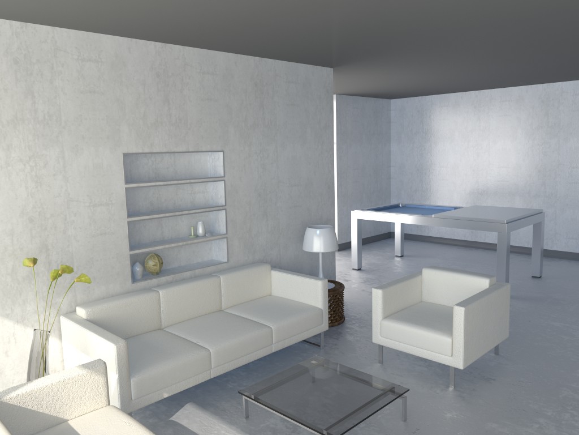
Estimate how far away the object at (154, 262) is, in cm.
405.3
